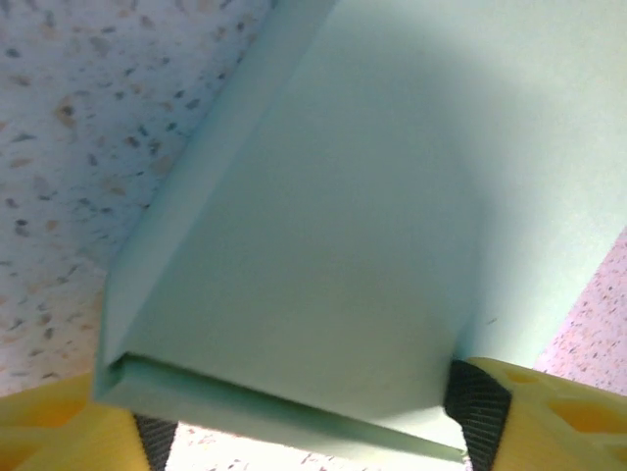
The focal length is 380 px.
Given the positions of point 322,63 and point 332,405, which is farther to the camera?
point 332,405

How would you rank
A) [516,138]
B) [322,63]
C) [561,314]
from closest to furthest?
[322,63], [516,138], [561,314]

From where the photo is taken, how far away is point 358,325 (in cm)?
7.9

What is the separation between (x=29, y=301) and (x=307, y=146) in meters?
0.069

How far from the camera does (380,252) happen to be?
0.249 feet

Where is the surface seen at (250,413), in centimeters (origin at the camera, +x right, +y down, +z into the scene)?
(-1.2, 3.4, 7.3)

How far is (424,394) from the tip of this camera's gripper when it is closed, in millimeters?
27

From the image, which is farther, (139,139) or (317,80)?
(139,139)

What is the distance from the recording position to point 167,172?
8.6cm

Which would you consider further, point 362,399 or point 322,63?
point 362,399

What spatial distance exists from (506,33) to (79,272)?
0.333 ft

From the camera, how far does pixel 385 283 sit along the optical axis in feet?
0.258

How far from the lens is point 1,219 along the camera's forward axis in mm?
75

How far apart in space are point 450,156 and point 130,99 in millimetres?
66

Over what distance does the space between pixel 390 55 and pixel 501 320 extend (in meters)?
0.072

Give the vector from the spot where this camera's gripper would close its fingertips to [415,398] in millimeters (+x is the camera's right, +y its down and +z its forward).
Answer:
(24, 6, 1)

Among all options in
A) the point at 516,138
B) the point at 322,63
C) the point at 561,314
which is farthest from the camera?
the point at 561,314

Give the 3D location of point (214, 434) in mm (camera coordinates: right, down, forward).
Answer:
(-30, 60, 115)

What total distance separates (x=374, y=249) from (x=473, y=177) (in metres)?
0.027

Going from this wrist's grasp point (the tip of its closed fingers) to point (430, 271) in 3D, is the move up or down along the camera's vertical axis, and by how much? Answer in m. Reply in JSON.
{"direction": "up", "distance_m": 0.026}

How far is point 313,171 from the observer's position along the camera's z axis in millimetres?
66

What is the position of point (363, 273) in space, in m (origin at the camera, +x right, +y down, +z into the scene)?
(0.010, 0.008, 0.076)

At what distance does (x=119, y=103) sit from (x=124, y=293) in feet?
0.128

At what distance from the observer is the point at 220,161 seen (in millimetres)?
64

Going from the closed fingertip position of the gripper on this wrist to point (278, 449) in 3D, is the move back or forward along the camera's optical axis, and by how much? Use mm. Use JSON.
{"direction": "forward", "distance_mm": 35}

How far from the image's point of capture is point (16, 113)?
71 millimetres

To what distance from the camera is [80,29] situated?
0.072 m
